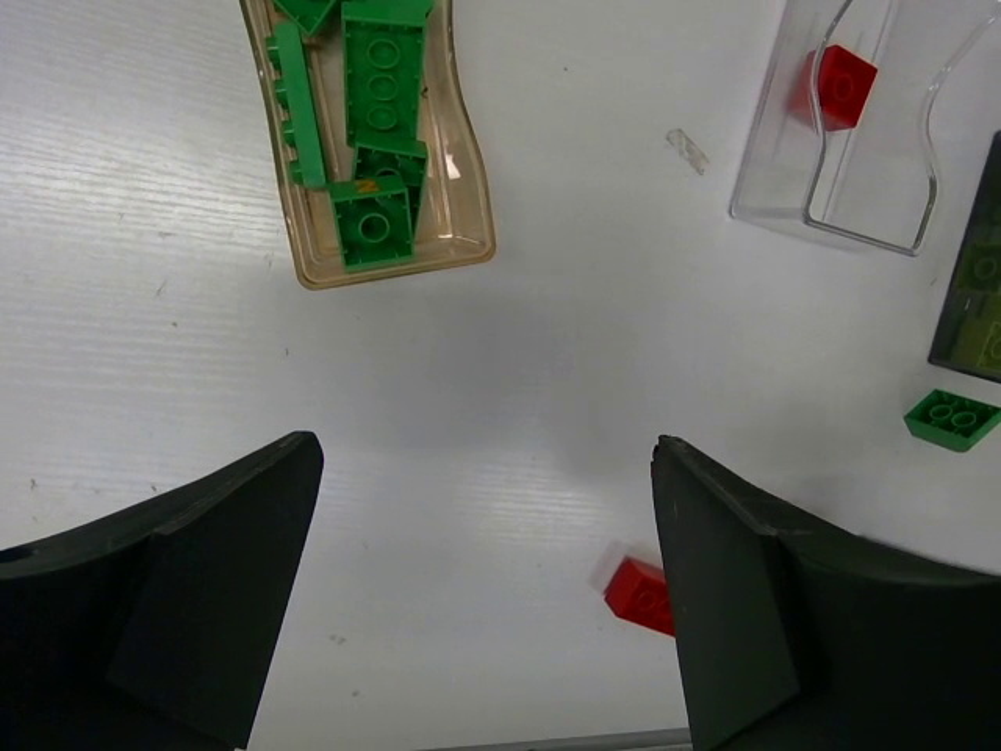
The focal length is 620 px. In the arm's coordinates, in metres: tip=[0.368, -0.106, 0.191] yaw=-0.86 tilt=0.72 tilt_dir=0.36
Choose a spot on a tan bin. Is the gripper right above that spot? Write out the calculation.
Tan bin: at (465, 219)
Where the gripper would land: (391, 341)
Gap right in the image ≈ 0.039 m
Gap up in the image ≈ 0.060 m
Image right, in the arm's axes = (cos(yaw), sin(yaw)) = (cos(-0.86), sin(-0.86)) = (0.652, -0.758)
Image up, in the arm's axes = (-sin(yaw), cos(yaw)) = (0.758, 0.652)
Move = gap right × image right + gap up × image up = 0.039 × (0.652, -0.758) + 0.060 × (0.758, 0.652) = (0.071, 0.010) m
Target = tip + move = (0.368, -0.106) + (0.071, 0.010) = (0.439, -0.096) m
Distance to move = √(0.071² + 0.010²) = 0.072 m
Lined up (within 0.02 m)? 0.072 ≥ 0.02, so no
